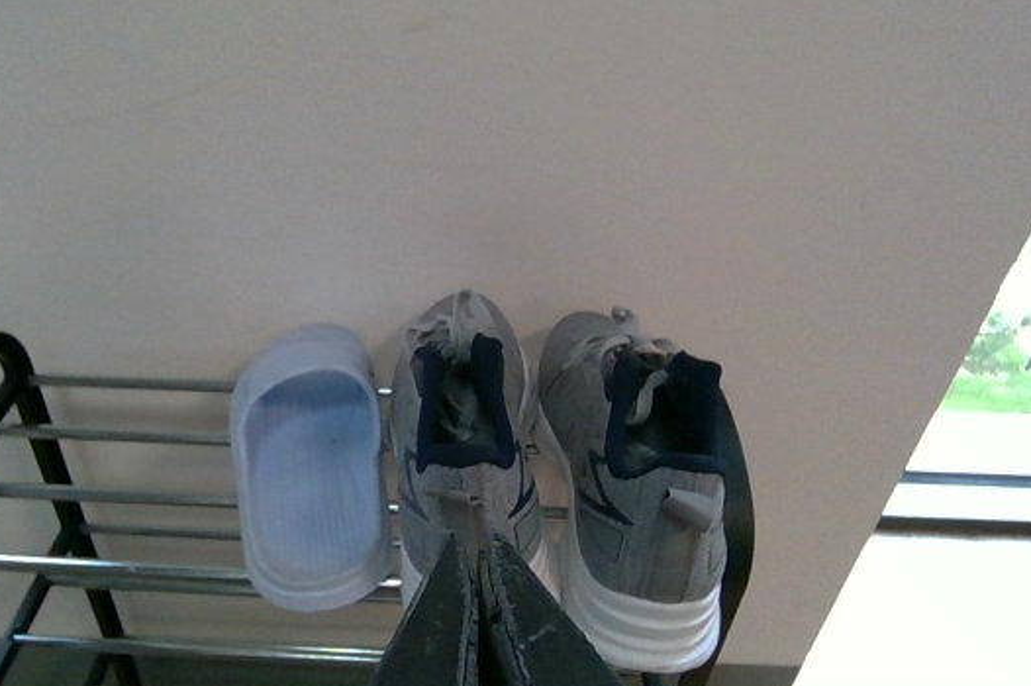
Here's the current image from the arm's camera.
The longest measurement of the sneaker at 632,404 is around 187 millimeters.
